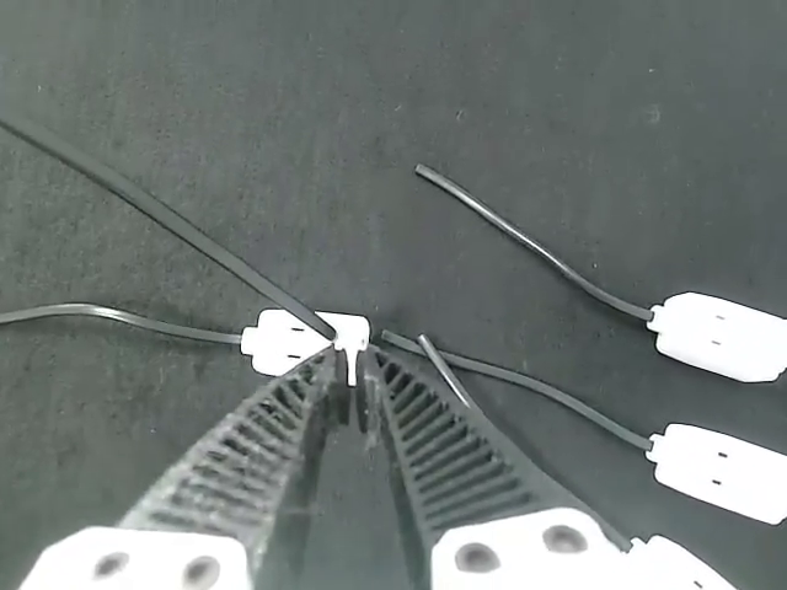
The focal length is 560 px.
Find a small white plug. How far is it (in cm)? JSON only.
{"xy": [728, 338], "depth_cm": 24.4}
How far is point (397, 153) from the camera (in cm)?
28.1
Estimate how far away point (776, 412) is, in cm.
25.6
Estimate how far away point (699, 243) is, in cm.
27.3
